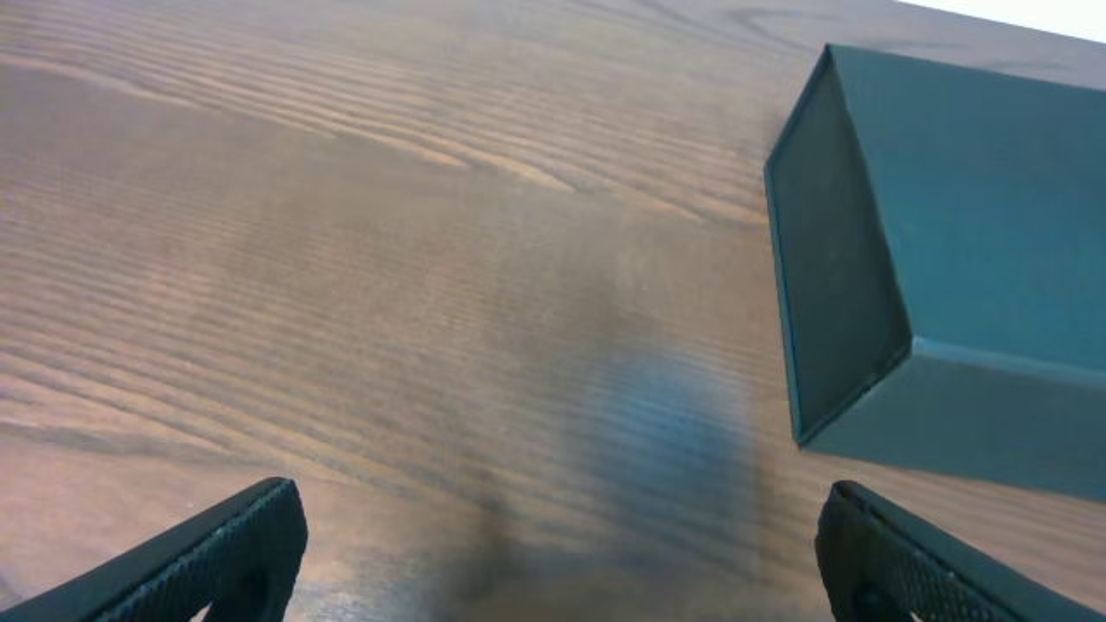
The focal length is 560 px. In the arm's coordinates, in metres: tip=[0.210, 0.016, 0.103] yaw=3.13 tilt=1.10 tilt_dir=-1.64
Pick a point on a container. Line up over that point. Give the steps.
Container: at (934, 294)
Spot straight below the gripper: (513, 616)
Offset right in the picture: about 0.129 m
Offset up in the picture: about 0.085 m
Picture right, in the arm's axes = (cos(yaw), sin(yaw)) = (cos(3.13), sin(3.13)) = (-1.000, 0.012)
Picture up, in the arm's axes = (-sin(yaw), cos(yaw)) = (-0.012, -1.000)
Move = offset right * picture right + offset up * picture up = 0.129 * (-1.000, 0.012) + 0.085 * (-0.012, -1.000) = (-0.130, -0.083) m
Target = tip + move = (0.210, 0.016) + (-0.130, -0.083) = (0.080, -0.067) m
Distance to move = sqrt((-0.130)^2 + (-0.083)^2) = 0.154 m
Lined up before the move (within 0.02 m)? 0.154 >= 0.02, so no
